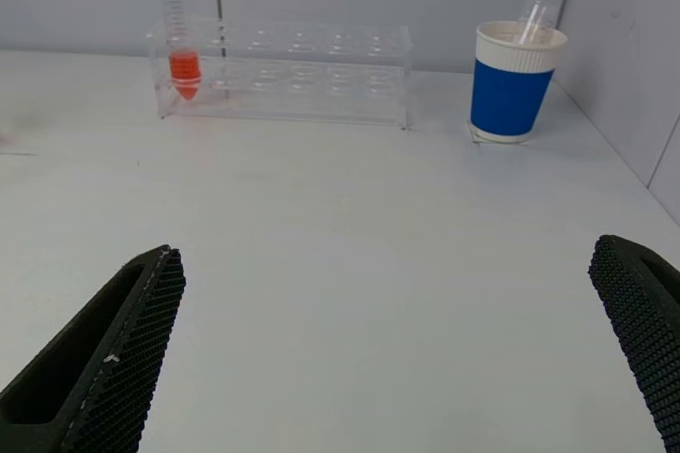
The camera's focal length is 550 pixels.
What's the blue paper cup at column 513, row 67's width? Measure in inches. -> 2.5 in.
